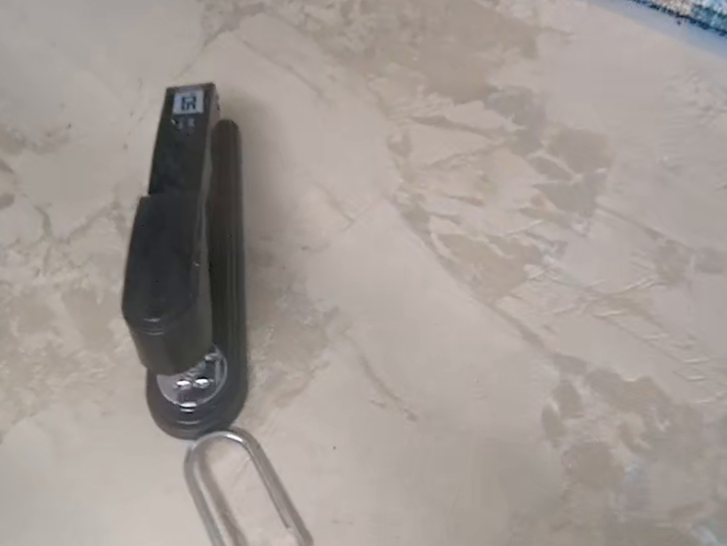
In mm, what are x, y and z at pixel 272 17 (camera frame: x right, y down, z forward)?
(-54, -133, 393)

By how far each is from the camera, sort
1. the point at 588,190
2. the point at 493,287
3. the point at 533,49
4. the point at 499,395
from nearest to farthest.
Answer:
the point at 499,395
the point at 493,287
the point at 588,190
the point at 533,49

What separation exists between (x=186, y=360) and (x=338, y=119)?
165mm

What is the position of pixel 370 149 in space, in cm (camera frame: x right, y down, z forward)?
(0.2, -5.4, 33.6)

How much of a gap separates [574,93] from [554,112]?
15mm

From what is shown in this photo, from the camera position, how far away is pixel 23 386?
27.1 cm

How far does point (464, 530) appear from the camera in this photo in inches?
9.27

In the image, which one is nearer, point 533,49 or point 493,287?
point 493,287

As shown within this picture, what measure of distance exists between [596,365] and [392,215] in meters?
0.11

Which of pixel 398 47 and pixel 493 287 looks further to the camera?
pixel 398 47

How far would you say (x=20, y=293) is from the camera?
29.7 cm

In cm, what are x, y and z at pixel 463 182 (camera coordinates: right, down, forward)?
(4.5, -3.7, 32.3)

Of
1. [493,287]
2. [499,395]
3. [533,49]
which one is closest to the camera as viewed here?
[499,395]

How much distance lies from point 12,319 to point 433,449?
0.20 meters

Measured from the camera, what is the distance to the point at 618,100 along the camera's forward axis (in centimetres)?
34.7

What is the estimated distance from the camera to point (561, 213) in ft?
1.02

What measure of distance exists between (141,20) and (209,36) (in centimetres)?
4.6

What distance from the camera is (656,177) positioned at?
12.64 inches

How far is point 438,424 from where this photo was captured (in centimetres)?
25.8

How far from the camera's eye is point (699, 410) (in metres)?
0.26

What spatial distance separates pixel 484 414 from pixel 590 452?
1.60 inches

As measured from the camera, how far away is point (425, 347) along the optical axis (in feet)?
0.91
